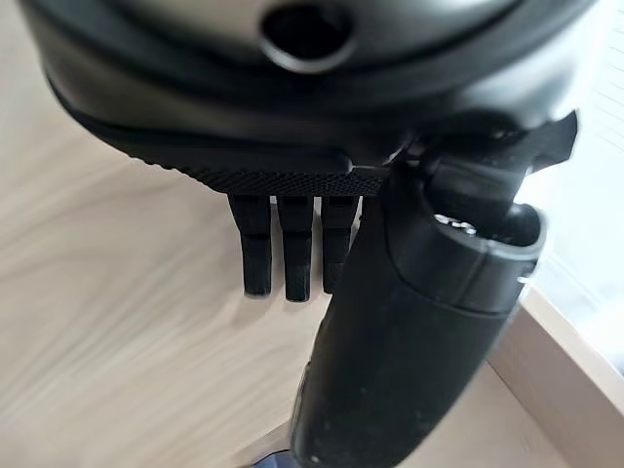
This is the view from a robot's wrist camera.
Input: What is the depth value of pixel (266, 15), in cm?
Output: Roughly 3.7 centimetres.
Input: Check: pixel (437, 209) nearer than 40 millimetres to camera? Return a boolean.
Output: False
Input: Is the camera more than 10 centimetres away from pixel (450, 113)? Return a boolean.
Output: False
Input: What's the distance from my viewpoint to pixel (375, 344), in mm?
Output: Roughly 64 millimetres.
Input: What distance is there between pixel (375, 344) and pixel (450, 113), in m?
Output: Roughly 0.047 metres.
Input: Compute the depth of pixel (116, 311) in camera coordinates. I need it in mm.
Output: Roughly 153 millimetres.
